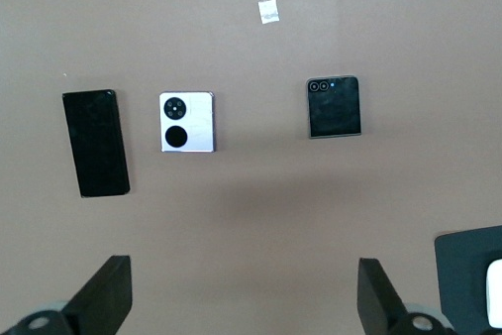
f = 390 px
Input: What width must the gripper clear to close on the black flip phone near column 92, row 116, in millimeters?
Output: approx. 75 millimeters
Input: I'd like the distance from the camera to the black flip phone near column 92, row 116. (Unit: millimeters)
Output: approx. 547 millimeters
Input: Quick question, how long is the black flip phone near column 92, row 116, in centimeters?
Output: approx. 15.5 centimeters
